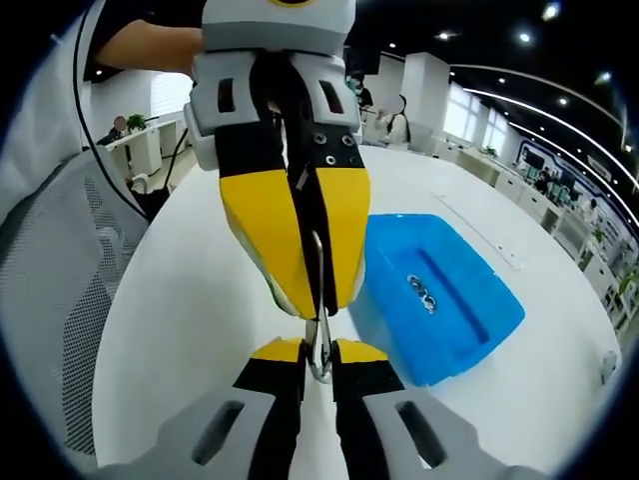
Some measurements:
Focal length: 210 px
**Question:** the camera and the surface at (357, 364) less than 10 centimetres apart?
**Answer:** Yes

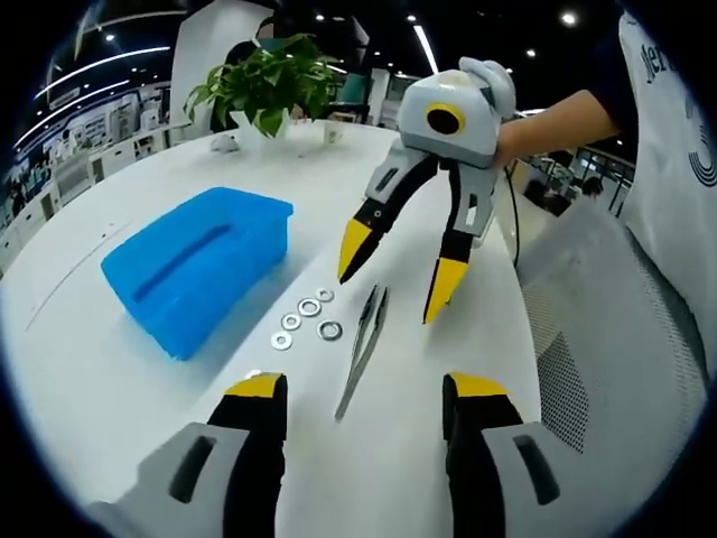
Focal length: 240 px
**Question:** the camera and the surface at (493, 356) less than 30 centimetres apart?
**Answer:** Yes

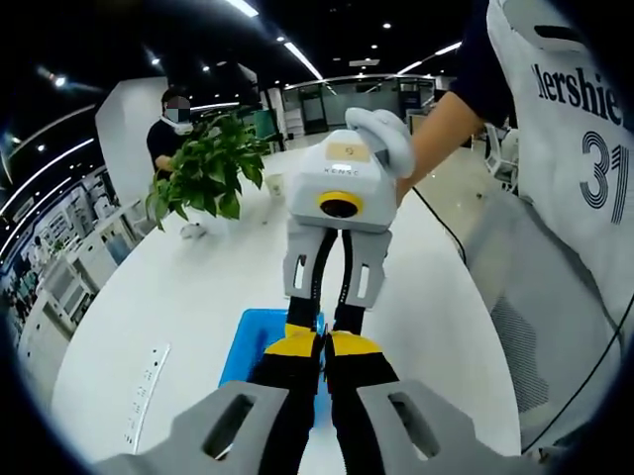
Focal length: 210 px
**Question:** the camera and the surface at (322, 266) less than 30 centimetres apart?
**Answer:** Yes

